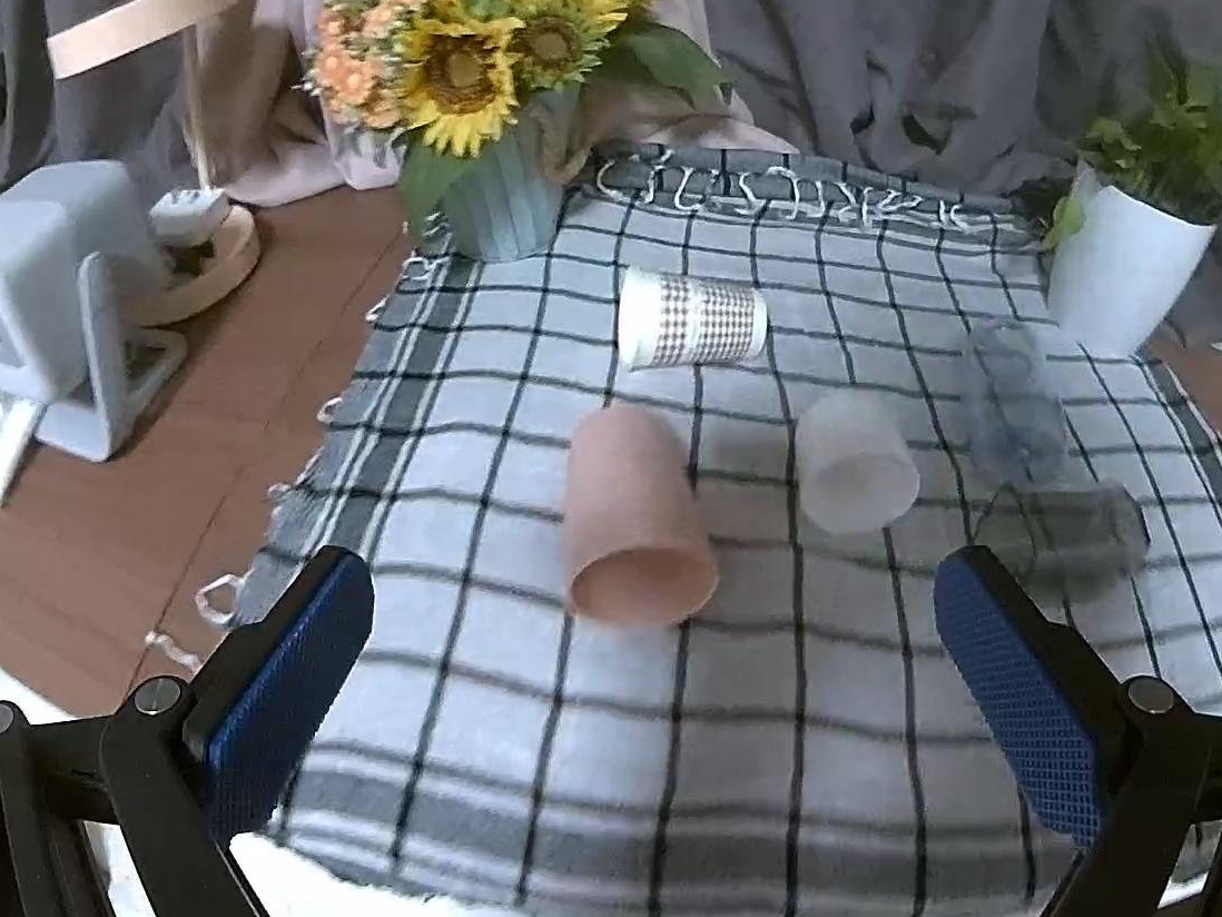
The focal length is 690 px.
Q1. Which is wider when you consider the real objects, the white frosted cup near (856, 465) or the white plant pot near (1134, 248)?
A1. The white plant pot

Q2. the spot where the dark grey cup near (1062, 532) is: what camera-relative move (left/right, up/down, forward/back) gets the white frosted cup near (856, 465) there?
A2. 10.9cm right, 3.5cm down, 4.6cm back

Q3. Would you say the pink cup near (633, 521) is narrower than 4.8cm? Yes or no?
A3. No

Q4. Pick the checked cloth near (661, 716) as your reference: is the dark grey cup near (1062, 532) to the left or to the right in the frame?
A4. Right

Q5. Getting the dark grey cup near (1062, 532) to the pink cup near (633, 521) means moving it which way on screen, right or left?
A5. Left

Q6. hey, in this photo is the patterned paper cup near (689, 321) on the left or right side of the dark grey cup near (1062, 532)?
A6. Left

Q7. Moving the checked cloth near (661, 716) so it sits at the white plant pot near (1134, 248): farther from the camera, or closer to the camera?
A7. Farther

